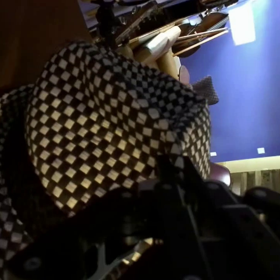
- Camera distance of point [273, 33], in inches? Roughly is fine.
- 125 in.
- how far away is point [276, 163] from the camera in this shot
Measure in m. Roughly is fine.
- 3.76 m.
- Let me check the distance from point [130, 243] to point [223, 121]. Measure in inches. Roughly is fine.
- 142 in.
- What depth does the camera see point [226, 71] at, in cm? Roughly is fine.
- 343 cm.
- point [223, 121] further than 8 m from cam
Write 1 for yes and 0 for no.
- 0
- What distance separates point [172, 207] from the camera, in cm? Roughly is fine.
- 10 cm.
